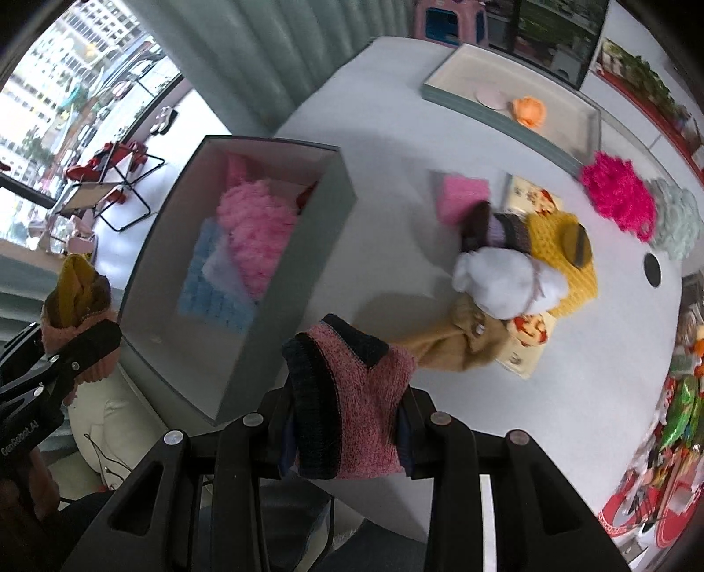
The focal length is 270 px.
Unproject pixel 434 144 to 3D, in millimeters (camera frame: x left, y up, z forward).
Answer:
(-115, 202, 298)

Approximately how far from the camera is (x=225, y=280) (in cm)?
23.5

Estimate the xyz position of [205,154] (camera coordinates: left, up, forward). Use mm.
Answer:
(177, 183, 273)

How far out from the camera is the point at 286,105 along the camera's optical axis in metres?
0.72

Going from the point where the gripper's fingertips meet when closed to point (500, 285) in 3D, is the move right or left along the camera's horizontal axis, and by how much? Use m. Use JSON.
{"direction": "right", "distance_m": 0.121}

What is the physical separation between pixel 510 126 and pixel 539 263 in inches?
8.64

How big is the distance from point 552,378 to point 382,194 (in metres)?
0.29

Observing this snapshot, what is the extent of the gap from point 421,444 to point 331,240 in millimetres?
241

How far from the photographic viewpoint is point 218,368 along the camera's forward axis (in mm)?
303

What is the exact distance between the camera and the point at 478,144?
28.5cm

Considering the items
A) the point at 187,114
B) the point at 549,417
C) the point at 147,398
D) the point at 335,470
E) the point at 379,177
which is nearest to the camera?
the point at 335,470

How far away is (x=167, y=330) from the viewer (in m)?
0.33

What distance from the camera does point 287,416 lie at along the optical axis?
76mm

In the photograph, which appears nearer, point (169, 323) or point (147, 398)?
point (169, 323)

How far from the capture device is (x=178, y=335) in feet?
1.07

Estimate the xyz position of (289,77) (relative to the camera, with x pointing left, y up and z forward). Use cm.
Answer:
(18.5, 73.7, 65.9)

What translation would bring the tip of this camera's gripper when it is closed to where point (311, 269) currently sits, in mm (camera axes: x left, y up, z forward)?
(35, 66, 135)

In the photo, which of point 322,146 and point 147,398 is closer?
point 322,146

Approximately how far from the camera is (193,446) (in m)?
0.06

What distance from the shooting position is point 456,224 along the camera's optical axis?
0.28 metres

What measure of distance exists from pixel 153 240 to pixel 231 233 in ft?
0.37

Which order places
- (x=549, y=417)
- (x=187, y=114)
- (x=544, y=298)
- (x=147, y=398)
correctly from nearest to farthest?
(x=544, y=298), (x=549, y=417), (x=147, y=398), (x=187, y=114)

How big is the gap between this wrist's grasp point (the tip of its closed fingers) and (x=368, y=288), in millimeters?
165

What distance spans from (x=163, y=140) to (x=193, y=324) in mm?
1830

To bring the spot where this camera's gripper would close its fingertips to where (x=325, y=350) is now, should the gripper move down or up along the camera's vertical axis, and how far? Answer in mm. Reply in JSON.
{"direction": "up", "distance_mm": 19}

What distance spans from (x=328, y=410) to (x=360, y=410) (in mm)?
10

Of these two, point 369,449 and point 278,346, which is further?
point 278,346
